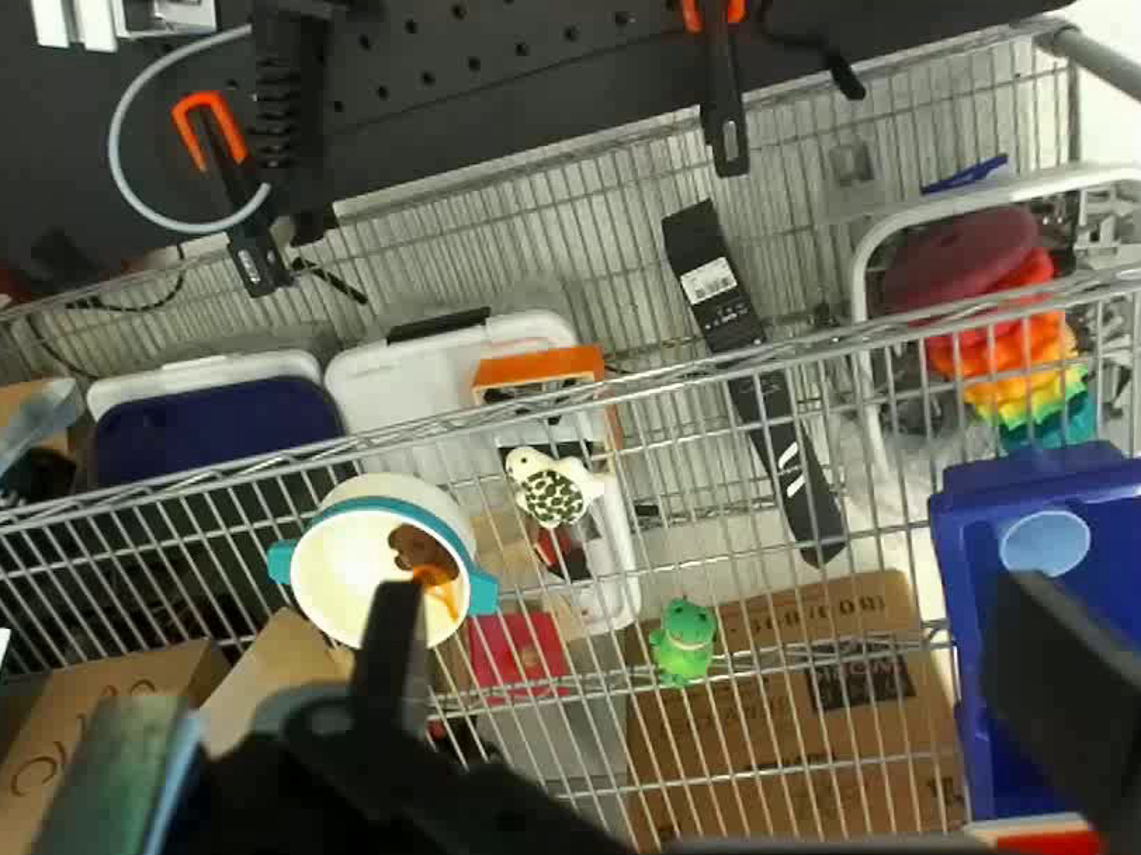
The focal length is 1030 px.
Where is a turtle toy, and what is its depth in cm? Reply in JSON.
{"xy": [554, 482], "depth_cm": 68.2}
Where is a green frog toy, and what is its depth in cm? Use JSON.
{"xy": [685, 636], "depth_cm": 73.5}
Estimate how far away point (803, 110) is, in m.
1.106
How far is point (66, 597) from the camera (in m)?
0.858
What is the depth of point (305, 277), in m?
1.318
